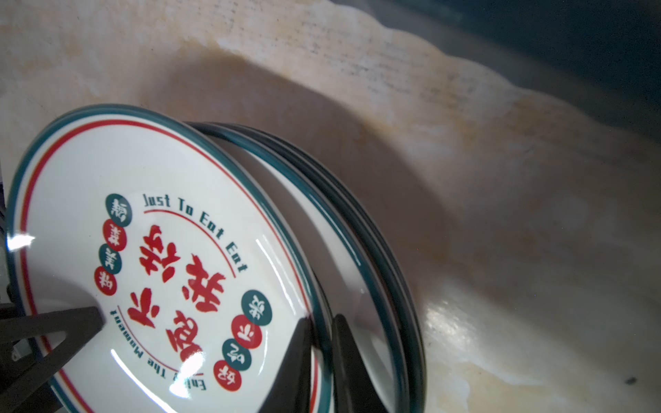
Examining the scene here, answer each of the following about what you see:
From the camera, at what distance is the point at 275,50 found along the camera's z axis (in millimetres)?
116

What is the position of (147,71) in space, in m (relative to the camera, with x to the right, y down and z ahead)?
(-0.120, -0.080, 0.159)

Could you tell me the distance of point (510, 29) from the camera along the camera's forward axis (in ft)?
0.26

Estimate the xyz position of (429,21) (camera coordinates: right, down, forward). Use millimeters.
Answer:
(41, -62, 88)

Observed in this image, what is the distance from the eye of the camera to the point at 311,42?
10.8 cm

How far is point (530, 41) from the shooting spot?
7.6 cm

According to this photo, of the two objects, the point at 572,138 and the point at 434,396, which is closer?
the point at 572,138

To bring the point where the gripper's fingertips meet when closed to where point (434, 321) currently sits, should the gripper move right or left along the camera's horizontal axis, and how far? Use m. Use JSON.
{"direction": "right", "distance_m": 0.053}

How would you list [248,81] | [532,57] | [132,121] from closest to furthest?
[532,57], [132,121], [248,81]

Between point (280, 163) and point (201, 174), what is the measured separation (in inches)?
1.57

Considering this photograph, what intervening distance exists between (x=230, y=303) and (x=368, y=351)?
72 mm

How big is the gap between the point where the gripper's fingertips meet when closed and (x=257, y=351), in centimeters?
4.8

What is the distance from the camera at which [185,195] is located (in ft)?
0.37

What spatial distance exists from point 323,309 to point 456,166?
0.07 meters

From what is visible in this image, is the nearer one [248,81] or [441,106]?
[441,106]

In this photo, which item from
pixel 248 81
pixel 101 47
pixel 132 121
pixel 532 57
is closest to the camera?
pixel 532 57

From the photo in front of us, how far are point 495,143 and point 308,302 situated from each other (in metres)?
0.09

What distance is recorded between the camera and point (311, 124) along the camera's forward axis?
0.12 metres

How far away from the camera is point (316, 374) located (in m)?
0.09

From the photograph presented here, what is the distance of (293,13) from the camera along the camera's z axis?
0.11m

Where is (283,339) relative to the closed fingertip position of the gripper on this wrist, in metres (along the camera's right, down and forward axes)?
(-0.017, 0.015, 0.018)

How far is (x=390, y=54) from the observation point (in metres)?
0.10

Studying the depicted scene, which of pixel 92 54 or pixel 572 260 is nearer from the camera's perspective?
pixel 572 260

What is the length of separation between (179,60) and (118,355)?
185 millimetres

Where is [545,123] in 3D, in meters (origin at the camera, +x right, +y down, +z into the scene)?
(0.077, -0.023, 0.079)

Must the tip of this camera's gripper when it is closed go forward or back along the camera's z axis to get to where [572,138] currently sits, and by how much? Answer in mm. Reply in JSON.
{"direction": "back", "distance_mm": 17}

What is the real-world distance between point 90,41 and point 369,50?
22.5 centimetres
